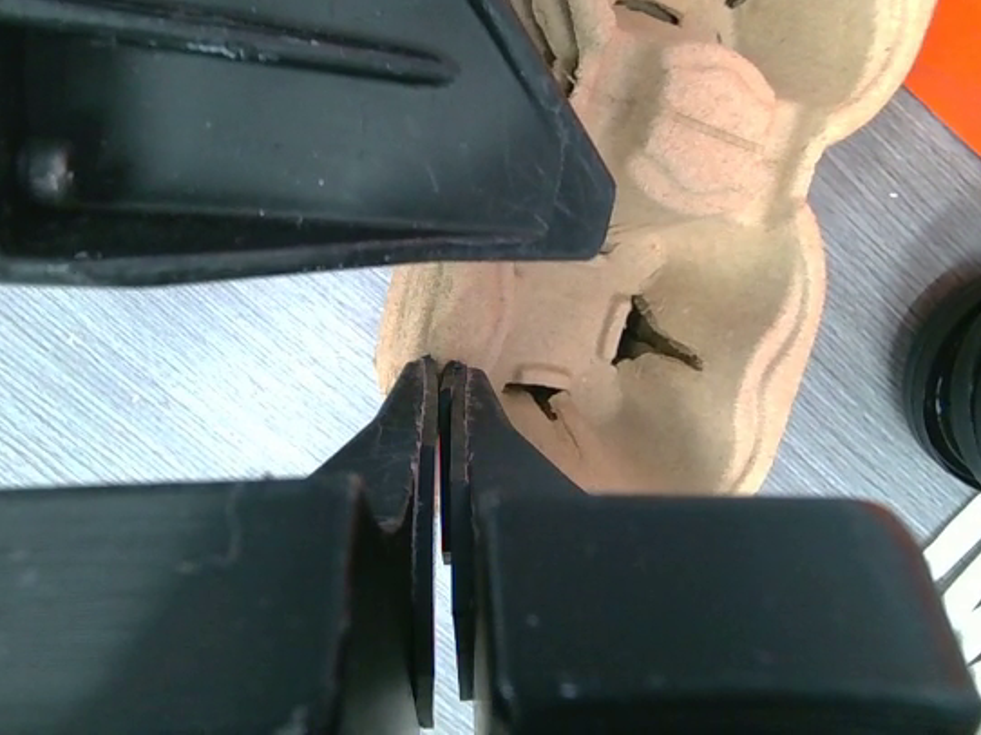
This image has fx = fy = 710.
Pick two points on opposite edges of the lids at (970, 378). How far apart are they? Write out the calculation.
Physical size ≈ 7.8 cm
Edges: (970, 277), (970, 486)
Size in the image = 486 − 277 = 209 px
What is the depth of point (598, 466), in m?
0.188
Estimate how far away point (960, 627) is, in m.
0.293
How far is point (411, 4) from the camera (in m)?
0.082
